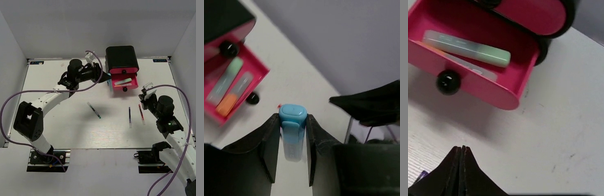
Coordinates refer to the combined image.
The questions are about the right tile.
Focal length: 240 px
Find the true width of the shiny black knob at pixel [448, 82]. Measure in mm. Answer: 28 millimetres
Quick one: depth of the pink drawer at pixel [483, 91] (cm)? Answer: 30.0 centimetres
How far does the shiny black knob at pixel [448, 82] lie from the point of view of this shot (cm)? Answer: 28.5 centimetres
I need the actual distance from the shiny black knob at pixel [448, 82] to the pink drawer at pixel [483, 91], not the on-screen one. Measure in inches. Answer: 1.8 inches
